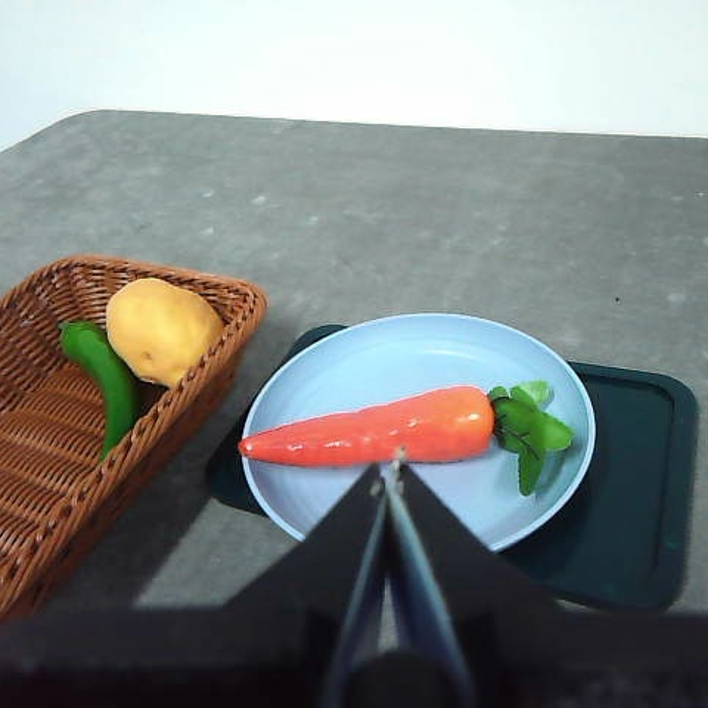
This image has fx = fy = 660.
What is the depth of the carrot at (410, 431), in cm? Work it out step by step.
Physical size ≈ 12.6 cm
Opposite edges: (264, 461), (492, 415)
Size in the image = √((492 - 264)² + (461 - 415)²) = 233 px
Depth = focal length × physical size / size in the image = 660 × 12.6 / 233 = 35.7 cm
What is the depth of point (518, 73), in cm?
70.2
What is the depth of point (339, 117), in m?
0.818
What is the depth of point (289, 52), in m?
0.790
